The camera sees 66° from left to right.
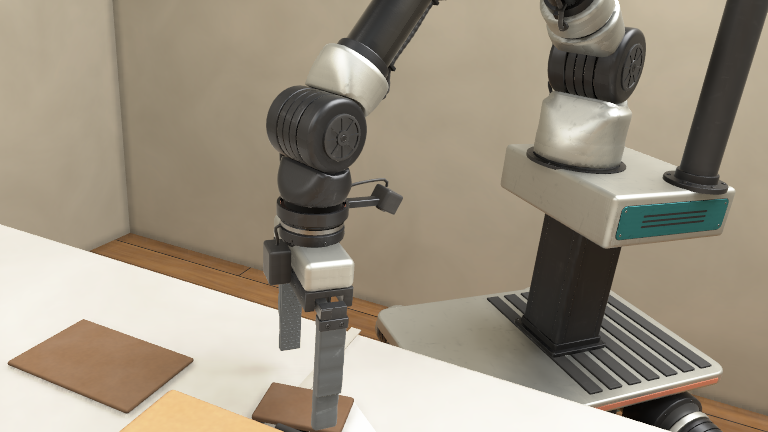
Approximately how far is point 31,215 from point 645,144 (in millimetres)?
2155

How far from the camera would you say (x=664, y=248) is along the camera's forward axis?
184.8cm

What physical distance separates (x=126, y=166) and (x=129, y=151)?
0.076 m

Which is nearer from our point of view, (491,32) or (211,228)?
(491,32)

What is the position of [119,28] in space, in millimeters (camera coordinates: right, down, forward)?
(-1058, -750, 2382)

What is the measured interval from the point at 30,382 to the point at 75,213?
1947 mm

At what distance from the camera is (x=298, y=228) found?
0.555m

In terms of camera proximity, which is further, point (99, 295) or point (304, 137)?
point (99, 295)

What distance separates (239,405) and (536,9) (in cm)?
151.3

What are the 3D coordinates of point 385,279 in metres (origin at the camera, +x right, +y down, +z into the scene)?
(0.006, 0.243, 2.274)

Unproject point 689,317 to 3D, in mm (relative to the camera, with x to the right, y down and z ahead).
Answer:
(967, 321, 1885)

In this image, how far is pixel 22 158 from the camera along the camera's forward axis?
2139 millimetres

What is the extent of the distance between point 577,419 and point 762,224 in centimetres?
136.4

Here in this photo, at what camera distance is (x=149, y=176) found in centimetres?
256.8

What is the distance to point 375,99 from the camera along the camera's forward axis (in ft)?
1.777

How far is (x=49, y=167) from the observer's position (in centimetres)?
225.1

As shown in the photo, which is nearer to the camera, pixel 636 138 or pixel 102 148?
pixel 636 138

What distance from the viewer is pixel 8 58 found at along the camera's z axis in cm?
201.0

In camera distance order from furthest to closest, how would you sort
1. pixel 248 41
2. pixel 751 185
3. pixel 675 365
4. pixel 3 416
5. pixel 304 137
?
1. pixel 248 41
2. pixel 751 185
3. pixel 675 365
4. pixel 3 416
5. pixel 304 137

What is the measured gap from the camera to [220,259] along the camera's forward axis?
8.382 ft

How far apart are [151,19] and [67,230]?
0.904 metres

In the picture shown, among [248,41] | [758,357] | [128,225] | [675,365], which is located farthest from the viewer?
[128,225]

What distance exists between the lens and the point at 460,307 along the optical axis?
1.189m
